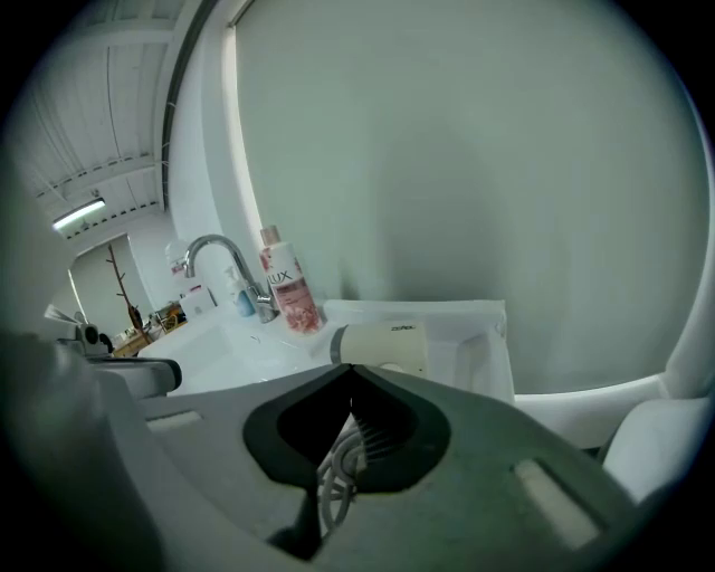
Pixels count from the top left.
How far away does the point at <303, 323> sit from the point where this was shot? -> It's roughly 31.0 cm from the lens.
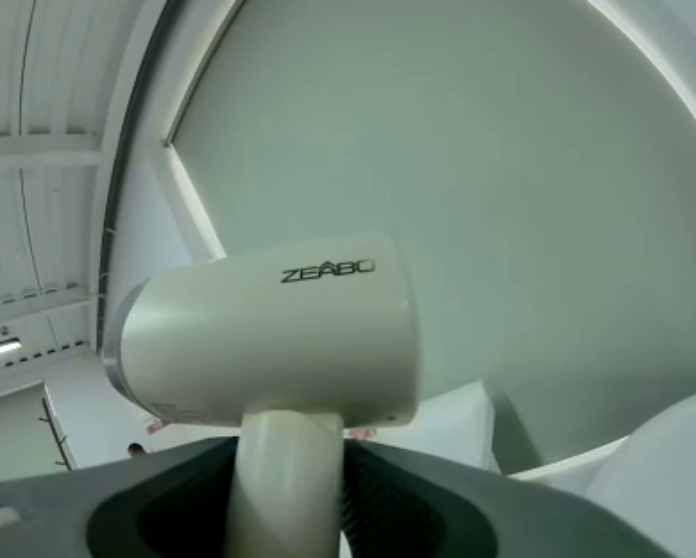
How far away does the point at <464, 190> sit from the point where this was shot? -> It's roughly 66.7 cm from the lens.
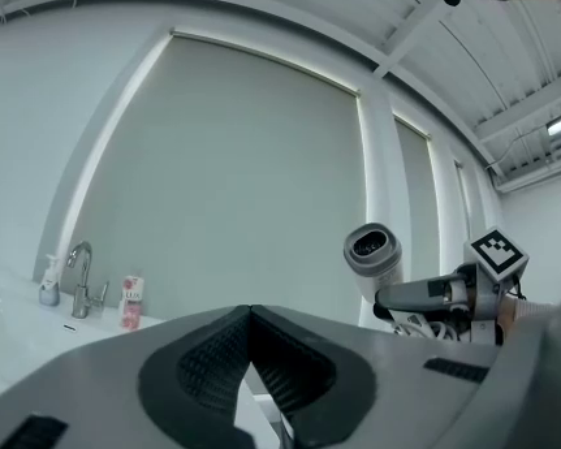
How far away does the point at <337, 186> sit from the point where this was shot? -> It's roughly 117.3 cm from the lens.
